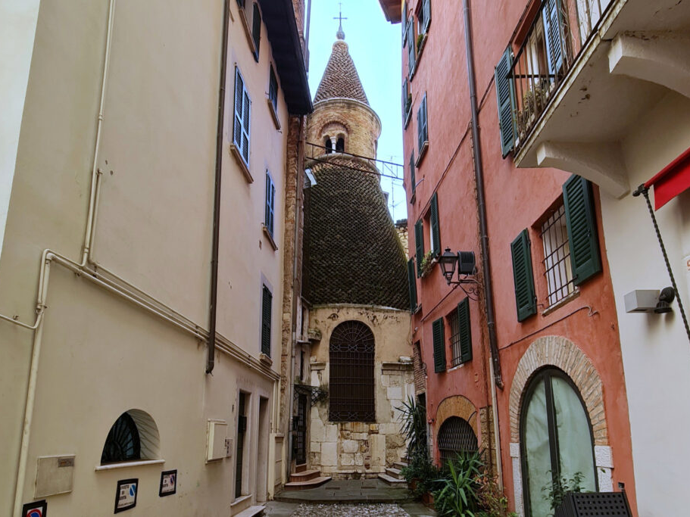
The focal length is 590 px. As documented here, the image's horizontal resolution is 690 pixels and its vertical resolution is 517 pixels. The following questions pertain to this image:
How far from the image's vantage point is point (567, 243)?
666cm

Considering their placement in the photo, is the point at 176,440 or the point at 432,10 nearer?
the point at 176,440

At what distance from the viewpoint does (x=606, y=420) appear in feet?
17.7

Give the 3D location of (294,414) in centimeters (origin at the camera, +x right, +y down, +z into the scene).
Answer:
(-141, 434, 1635)

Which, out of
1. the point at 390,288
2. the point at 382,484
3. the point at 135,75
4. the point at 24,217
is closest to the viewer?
the point at 24,217

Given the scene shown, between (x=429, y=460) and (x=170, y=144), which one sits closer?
(x=170, y=144)

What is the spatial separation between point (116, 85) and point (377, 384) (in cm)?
1517

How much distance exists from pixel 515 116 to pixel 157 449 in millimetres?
5329

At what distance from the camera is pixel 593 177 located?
5127 millimetres

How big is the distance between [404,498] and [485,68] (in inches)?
353

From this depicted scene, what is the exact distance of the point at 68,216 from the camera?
14.8 ft

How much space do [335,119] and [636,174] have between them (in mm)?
23061

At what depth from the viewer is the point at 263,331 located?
40.5 ft

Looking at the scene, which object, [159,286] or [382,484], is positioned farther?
[382,484]

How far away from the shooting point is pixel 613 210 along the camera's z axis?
206 inches

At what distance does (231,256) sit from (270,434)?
5303 mm

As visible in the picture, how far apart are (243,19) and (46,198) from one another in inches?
294

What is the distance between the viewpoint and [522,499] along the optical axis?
7.46m

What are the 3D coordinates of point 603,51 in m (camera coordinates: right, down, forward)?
(1.79, -1.43, 4.06)

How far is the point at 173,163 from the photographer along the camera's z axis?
22.4 ft

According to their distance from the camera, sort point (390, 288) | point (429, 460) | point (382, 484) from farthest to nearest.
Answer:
1. point (390, 288)
2. point (382, 484)
3. point (429, 460)

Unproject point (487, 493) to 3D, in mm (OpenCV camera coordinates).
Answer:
(1997, 3292, 8233)

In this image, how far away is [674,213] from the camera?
432 centimetres
